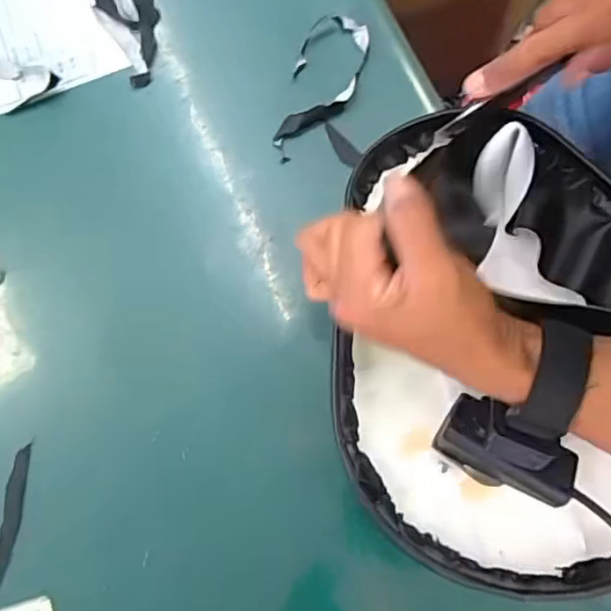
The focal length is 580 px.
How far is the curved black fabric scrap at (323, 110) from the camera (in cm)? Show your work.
Edges: (338, 14), (283, 163)
Actual size ~ 11.8 cm
Size in pixels = sqrt((338 - 283)**2 + (163 - 14)**2) = 159 px
Depth = focal length * actual size / size in pixels = 580 * 11.8 / 159 = 43.0 cm
